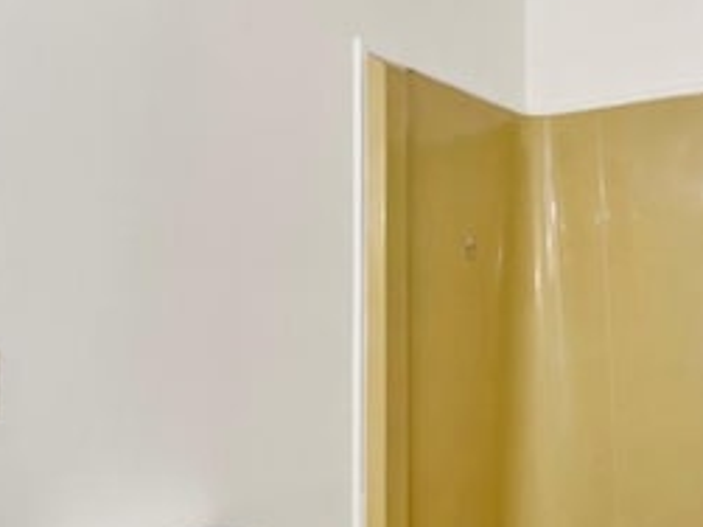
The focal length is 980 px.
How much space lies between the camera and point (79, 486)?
1.74 m

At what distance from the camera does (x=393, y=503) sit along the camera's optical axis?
241cm

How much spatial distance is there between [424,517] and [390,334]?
509 mm

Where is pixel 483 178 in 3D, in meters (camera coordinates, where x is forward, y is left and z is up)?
(2.85, -0.38, 0.24)

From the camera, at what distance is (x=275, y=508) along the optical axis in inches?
84.7

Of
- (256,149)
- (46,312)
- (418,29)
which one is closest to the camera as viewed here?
(46,312)

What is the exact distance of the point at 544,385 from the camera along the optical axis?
9.62ft

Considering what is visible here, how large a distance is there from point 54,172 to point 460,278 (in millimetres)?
1305

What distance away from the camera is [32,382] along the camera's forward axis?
1.68 metres

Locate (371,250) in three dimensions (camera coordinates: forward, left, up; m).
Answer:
(2.42, -0.05, 0.03)

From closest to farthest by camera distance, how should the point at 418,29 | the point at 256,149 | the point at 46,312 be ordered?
the point at 46,312, the point at 256,149, the point at 418,29

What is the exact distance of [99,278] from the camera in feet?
5.91

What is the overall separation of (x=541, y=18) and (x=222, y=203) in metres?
1.48

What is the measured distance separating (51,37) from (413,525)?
4.77 ft

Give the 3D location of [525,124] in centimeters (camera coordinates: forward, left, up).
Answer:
(304, -53, 41)

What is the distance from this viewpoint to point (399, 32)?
2589 millimetres

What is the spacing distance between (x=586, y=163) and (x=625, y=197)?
0.54 ft

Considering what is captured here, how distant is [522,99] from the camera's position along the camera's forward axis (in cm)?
306

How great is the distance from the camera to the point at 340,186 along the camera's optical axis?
7.84 ft

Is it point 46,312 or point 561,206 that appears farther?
point 561,206

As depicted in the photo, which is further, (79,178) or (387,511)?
(387,511)

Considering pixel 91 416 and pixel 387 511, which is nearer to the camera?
pixel 91 416

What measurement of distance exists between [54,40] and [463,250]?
134cm
